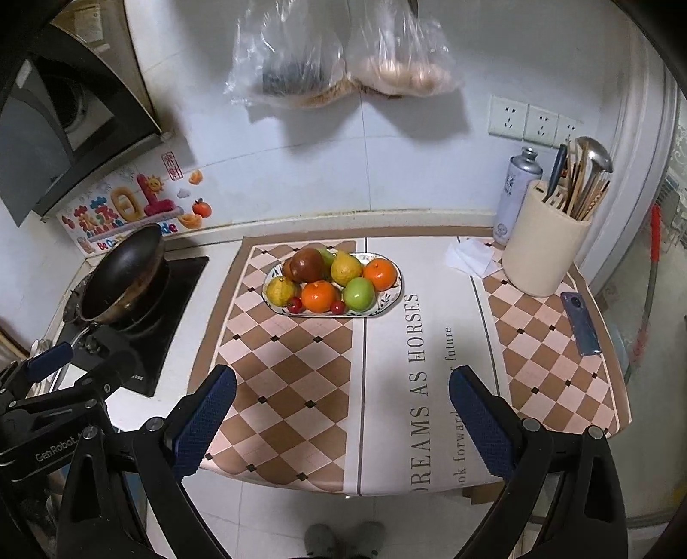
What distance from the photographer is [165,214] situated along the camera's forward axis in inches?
25.16

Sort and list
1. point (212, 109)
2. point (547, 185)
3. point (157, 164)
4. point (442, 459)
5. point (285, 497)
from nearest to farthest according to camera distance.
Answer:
point (442, 459) < point (547, 185) < point (212, 109) < point (157, 164) < point (285, 497)

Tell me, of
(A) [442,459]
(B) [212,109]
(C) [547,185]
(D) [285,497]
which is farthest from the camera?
(D) [285,497]

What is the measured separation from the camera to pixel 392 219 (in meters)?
0.628

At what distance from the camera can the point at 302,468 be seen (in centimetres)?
33.4

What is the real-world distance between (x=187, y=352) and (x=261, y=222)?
0.377 meters

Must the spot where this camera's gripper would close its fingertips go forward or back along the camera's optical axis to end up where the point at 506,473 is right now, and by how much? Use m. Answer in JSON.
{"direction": "back", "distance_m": 0.071}

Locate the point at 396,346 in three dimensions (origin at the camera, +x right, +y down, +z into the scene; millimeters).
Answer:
(94, 94, 447)

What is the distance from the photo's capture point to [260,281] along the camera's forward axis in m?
0.587

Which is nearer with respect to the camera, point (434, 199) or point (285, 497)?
point (434, 199)

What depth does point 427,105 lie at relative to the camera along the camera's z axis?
405 mm

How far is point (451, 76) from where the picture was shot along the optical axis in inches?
11.31

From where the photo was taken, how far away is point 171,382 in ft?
1.458

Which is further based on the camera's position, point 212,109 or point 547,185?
point 212,109

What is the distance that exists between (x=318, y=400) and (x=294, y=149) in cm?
49.6

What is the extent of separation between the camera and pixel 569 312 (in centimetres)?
41.6

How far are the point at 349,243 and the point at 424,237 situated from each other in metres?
0.183

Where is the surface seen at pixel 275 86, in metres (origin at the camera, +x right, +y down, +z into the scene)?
(-0.099, -0.309, 0.302)

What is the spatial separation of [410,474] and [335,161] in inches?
23.61

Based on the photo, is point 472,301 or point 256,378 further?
point 472,301

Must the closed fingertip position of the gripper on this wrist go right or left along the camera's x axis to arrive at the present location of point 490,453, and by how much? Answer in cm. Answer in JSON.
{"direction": "right", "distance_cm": 5.2}

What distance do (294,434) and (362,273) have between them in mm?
314

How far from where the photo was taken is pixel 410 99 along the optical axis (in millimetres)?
401

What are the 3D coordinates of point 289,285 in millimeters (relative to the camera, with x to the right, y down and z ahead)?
(-98, -13, 494)

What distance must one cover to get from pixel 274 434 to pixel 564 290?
0.672m

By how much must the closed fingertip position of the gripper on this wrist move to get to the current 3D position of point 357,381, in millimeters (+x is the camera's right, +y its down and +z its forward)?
(24, 109, 287)

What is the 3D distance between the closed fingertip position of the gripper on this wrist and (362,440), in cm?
29.4
